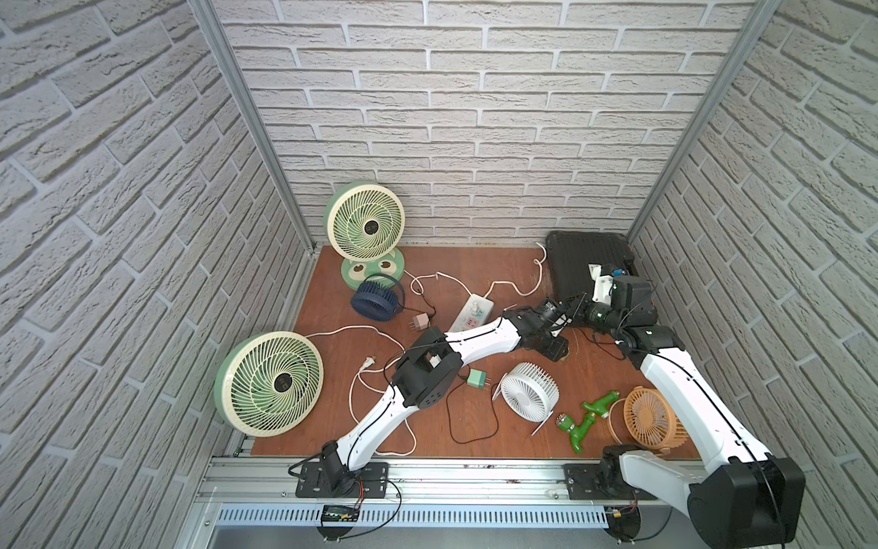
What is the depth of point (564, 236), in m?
1.165
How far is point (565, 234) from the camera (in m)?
1.170
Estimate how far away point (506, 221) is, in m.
1.184
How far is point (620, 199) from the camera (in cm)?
111.0
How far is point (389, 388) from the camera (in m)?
0.624
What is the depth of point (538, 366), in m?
0.801
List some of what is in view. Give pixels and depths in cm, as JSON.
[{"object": "white desk fan", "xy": [529, 392], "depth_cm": 76.7}, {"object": "green fan at back", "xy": [365, 220], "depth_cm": 93.0}, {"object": "navy blue desk fan", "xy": [374, 300], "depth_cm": 92.9}]
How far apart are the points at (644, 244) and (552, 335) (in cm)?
59.6
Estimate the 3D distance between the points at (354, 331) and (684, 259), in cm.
99.3
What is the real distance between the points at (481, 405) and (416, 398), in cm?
34.0
